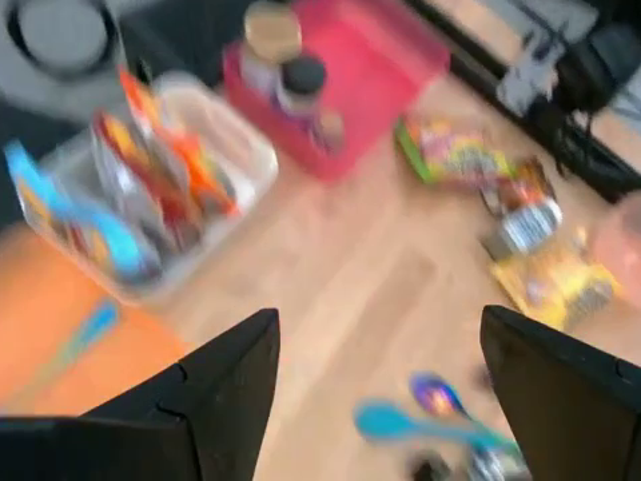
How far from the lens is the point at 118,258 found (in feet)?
1.038

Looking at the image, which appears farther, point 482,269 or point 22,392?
point 482,269

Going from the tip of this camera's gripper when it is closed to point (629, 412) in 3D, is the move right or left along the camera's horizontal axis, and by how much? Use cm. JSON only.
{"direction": "right", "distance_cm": 2.8}

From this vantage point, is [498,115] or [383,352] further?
[498,115]

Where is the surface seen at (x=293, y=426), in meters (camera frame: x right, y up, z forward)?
(-0.027, -0.185, 0.428)

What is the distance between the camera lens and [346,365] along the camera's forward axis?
0.462m

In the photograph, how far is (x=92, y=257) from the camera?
1.141 ft

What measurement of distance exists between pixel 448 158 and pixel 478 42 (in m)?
0.260

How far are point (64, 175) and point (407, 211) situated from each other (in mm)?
372

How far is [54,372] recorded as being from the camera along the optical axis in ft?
1.285

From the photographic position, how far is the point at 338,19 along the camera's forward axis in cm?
62.3

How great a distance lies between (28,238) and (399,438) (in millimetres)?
414

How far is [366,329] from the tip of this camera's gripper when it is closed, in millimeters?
382

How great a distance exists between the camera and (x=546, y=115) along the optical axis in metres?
0.629

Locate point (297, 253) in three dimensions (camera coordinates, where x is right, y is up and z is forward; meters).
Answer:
(-0.026, -0.014, 0.491)

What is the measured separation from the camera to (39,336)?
0.399 meters

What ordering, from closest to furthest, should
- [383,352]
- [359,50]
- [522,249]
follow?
[383,352] → [522,249] → [359,50]

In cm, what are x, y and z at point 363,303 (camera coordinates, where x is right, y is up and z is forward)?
(5.0, -7.2, 49.1)

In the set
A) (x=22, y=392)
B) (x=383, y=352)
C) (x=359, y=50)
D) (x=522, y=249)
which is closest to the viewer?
(x=22, y=392)

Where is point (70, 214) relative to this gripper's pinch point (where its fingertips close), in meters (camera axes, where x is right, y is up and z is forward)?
(-0.197, 0.039, 0.212)

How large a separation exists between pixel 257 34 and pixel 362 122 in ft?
0.624

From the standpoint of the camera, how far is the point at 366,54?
2.031 feet

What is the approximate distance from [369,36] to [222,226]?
15.15 inches

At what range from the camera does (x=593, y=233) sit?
1.922ft

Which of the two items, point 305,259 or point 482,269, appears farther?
point 482,269

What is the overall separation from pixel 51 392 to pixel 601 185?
2.432 feet

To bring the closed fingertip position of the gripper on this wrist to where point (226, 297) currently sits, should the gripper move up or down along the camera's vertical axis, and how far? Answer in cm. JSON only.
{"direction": "down", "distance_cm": 3.9}
